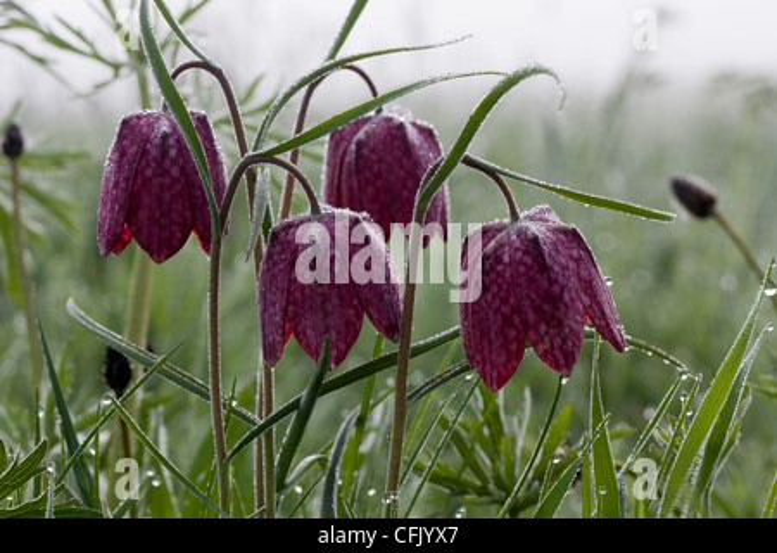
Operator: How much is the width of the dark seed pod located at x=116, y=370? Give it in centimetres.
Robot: 0.8 centimetres
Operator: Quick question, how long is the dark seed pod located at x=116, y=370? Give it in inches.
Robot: 0.6 inches
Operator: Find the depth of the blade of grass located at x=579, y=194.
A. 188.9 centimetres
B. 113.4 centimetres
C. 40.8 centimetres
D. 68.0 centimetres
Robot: C. 40.8 centimetres
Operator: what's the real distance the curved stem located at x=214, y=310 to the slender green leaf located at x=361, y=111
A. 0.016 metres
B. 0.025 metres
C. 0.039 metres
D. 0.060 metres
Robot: D. 0.060 metres
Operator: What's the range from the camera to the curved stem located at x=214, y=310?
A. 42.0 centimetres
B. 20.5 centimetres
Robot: A. 42.0 centimetres
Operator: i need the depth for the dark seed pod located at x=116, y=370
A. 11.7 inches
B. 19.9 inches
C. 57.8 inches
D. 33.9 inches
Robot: B. 19.9 inches
